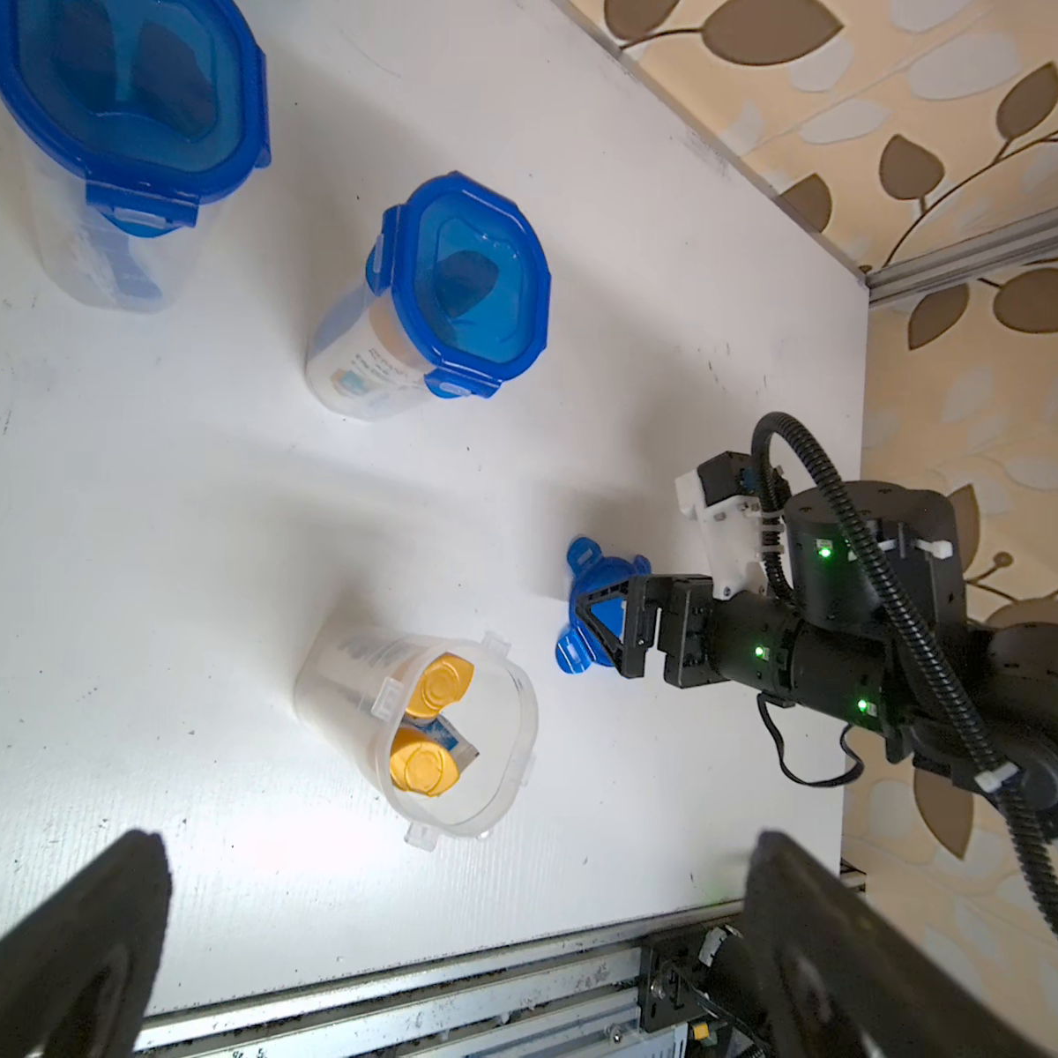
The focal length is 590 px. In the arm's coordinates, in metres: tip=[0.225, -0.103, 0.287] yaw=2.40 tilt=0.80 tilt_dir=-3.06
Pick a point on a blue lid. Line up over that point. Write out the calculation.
Blue lid: pixel (133, 82)
Going straight down, the gripper lands at: (166, 668)
Offset right in the picture ≈ -0.036 m
Offset up in the picture ≈ 0.217 m
Picture right, in the arm's axes = (cos(yaw), sin(yaw)) = (cos(2.40), sin(2.40)) = (-0.737, 0.675)
Picture up, in the arm's axes = (-sin(yaw), cos(yaw)) = (-0.675, -0.737)
Move = offset right × picture right + offset up × picture up = -0.036 × (-0.737, 0.675) + 0.217 × (-0.675, -0.737) = (-0.120, -0.184) m
Goal = tip + move = (0.225, -0.103) + (-0.120, -0.184) = (0.105, -0.287) m
Distance to move = √((-0.120)² + (-0.184)²) = 0.220 m
Lined up to begin with (within 0.02 m)? 0.220 ≥ 0.02, so no
